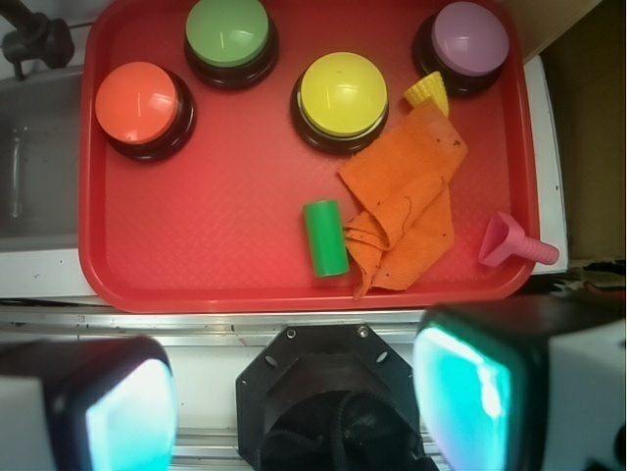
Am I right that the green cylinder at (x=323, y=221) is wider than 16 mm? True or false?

True.

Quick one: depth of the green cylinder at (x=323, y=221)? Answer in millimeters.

252

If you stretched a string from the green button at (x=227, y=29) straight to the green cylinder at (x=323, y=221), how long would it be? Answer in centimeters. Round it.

17

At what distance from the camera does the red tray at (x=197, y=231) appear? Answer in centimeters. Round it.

28

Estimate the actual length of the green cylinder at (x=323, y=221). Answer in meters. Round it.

0.06

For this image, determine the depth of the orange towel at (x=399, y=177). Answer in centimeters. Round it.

26

